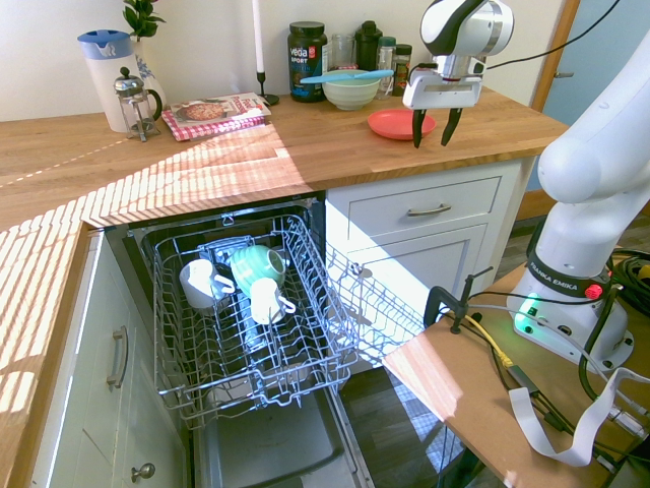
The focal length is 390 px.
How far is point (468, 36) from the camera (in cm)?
72.1
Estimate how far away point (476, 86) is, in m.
0.924
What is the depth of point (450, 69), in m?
0.851
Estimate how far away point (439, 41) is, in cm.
72.3
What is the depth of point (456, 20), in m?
0.685
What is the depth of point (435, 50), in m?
0.745
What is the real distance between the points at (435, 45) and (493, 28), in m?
0.109
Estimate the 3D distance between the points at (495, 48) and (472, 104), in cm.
19.6
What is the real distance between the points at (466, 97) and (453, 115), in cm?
4.9
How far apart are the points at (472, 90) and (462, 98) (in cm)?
3.0
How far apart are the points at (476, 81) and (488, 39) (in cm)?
18.5
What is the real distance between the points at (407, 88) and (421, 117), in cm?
7.7
